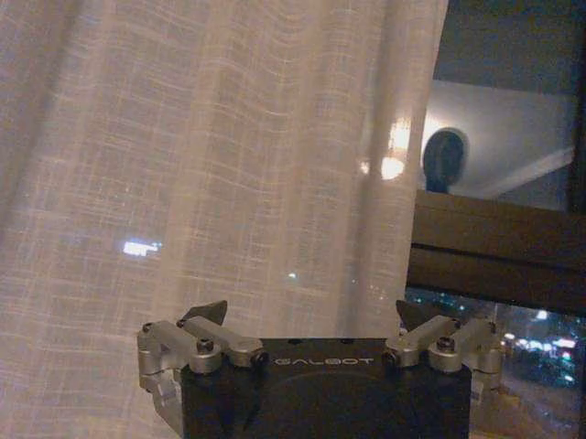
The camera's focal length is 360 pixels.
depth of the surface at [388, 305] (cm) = 32.2
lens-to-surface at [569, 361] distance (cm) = 43.4
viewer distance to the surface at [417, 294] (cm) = 44.6
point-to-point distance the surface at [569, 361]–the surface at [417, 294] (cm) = 20.0
